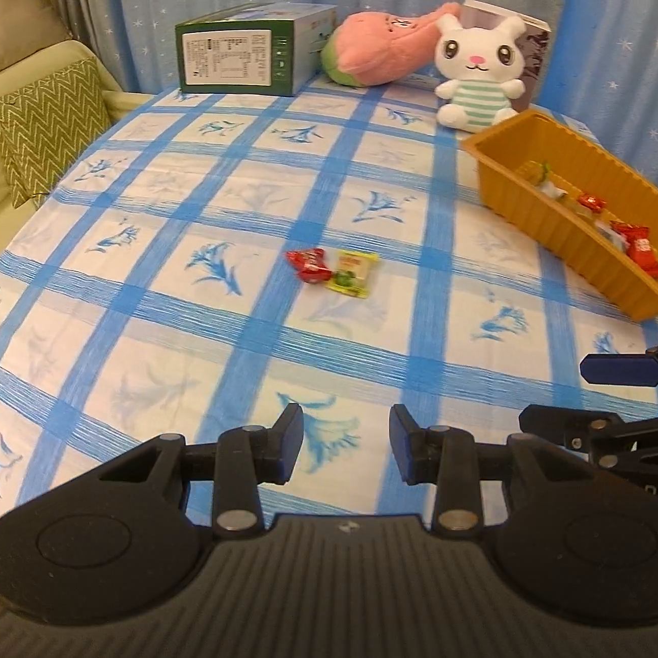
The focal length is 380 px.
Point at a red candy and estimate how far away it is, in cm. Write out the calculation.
Position in the image: (308, 265)
Endpoints: (295, 271), (325, 259)
Span in the image = sqrt((325 - 295)^2 + (271 - 259)^2) = 32 px
Physical span: about 2.5 cm
Distance = focal length * physical span / span in the image = 380 * 2.5 / 32 = 29.7 cm
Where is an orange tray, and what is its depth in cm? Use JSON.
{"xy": [525, 167], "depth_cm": 41.9}
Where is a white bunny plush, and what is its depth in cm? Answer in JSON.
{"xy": [479, 66], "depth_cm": 39.1}
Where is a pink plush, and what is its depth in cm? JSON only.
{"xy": [378, 45], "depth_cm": 45.4}
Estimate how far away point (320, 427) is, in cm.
22.8
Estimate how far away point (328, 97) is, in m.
0.503
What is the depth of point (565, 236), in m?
0.303
